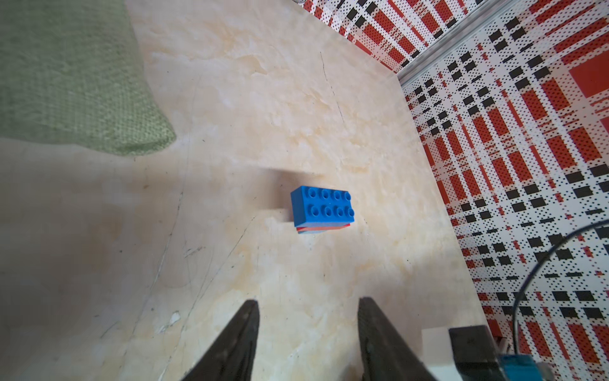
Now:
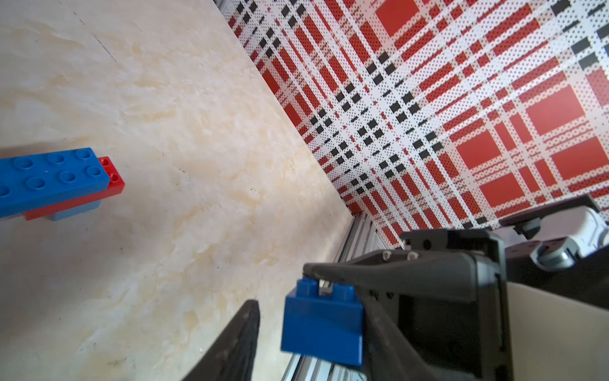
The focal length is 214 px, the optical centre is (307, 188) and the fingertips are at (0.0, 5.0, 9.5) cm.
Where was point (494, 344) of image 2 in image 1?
out of view
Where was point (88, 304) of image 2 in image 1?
[301, 315]
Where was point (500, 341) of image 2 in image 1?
out of view
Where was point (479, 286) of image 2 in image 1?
out of view
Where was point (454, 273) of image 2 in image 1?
out of view
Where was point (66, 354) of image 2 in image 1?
[284, 353]
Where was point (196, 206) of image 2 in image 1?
[370, 259]
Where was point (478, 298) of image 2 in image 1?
out of view
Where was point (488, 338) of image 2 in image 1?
out of view
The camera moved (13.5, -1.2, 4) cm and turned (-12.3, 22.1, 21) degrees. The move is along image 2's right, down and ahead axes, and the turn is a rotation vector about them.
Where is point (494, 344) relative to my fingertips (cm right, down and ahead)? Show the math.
In image 1: out of view, so can't triangulate
Depth by eye ≈ 9.6 cm
Right of the camera ≈ 8.4 cm
Down from the camera ≈ 6.6 cm
Offset = (right, down, depth) - fingertips = (8.4, 6.6, 9.6) - (0.0, 5.0, 9.5) = (8.4, 1.6, 0.1) cm
If I closed now, would that point be between the fingertips? no
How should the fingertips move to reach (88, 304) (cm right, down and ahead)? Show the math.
In image 1: (301, 315)
Lens distortion: small
With the camera's turn undone = (301, 315) rotated by (12.3, -22.1, -21) degrees = (257, 273)
Shift in x = 257 - 88 = 169 px
Pixels from centre = 257 - 307 = -50 px
Depth = (focal length * move right - pixels from centre * move ahead) / shift = (214 * 13.5 - (-50) * 4) / 169 = (2889 - (-200)) / 169 = 3089 / 169 = 18.3 cm
Right of the camera ≈ -18.8 cm
Down from the camera ≈ 9.3 cm
Offset = (right, down, depth) - fingertips = (-18.8, 9.3, 18.3) - (0.0, 5.0, 9.5) = (-18.8, 4.3, 8.8) cm
If I closed now, would that point be between the fingertips? no
